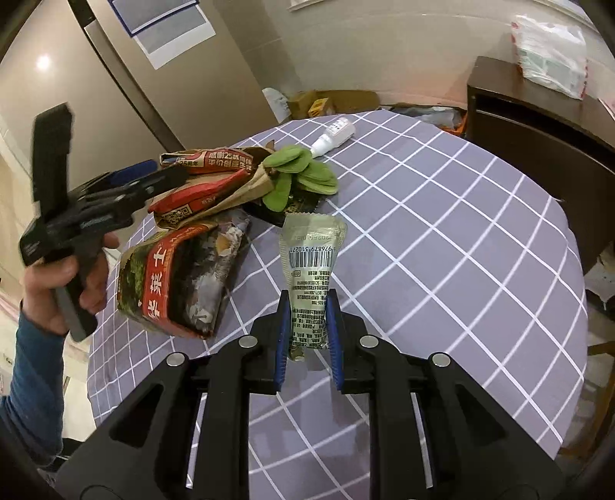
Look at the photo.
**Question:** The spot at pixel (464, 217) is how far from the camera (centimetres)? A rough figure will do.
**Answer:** 15 centimetres from the camera.

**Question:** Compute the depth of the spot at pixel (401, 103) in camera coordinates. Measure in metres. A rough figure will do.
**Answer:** Roughly 0.92 metres.

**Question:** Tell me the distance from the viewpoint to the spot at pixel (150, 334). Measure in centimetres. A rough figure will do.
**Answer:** 19 centimetres.

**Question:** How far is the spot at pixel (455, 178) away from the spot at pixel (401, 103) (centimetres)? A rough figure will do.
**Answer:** They're about 99 centimetres apart.

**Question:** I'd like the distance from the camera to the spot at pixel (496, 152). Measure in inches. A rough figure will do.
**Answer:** Looks like 17 inches.

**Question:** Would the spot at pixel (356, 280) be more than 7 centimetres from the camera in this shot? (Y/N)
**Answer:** Y.

